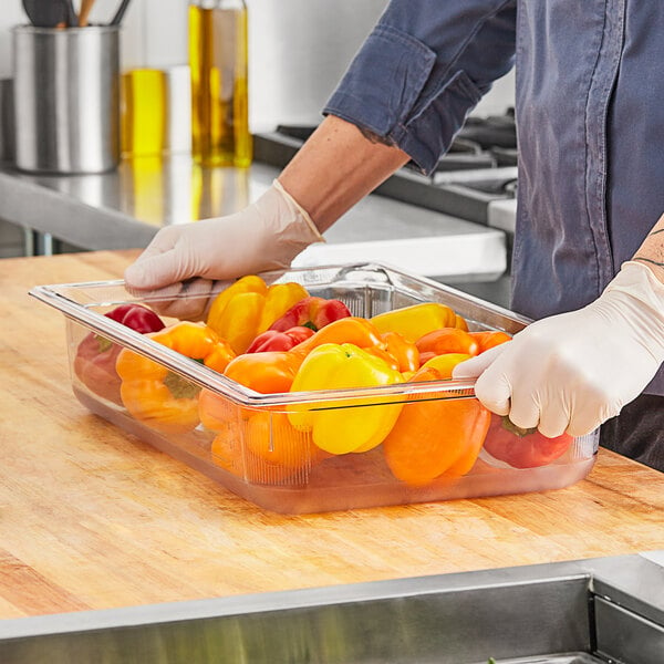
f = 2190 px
> the yellow bell pepper @ x=344, y=413 how wide
Reply in plain English.
To grasp the yellow bell pepper @ x=344, y=413, the gripper must open about 0.3 feet.
> Next: overall length of the clear polycarbonate food pan. Reply in plain English.
End to end, the clear polycarbonate food pan spans about 1.4 feet.
> distance from the yellow bell pepper @ x=344, y=413 to the white latex glove @ x=221, y=251? Reply in plain English.
The distance separating the yellow bell pepper @ x=344, y=413 and the white latex glove @ x=221, y=251 is roughly 1.8 feet.
> Which of the white latex glove @ x=221, y=251 and the yellow bell pepper @ x=344, y=413 is at the front, depth-wise? Reply in plain English.
The nearer to the camera, of the white latex glove @ x=221, y=251 and the yellow bell pepper @ x=344, y=413, is the yellow bell pepper.
> What's the distance from my viewpoint to the clear polycarbonate food pan? Reply in plain English.
The picture puts the clear polycarbonate food pan at a depth of 5.7 feet.
